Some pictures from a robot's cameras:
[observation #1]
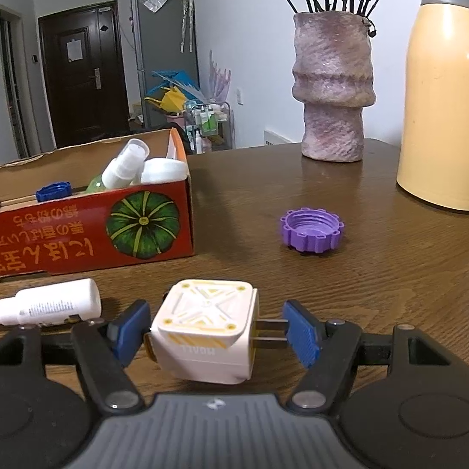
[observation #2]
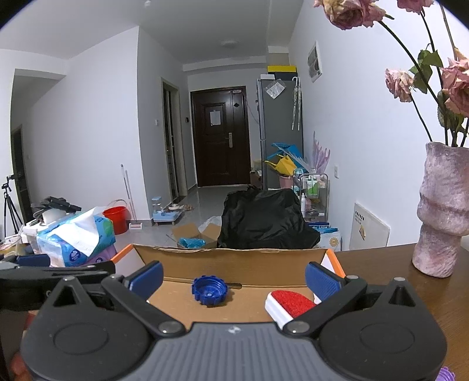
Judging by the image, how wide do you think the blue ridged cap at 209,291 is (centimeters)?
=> Probably around 5.4 cm.
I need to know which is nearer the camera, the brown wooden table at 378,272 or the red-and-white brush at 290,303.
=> The red-and-white brush, I think.
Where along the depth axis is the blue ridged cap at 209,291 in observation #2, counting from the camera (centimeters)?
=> About 30.3 cm from the camera.
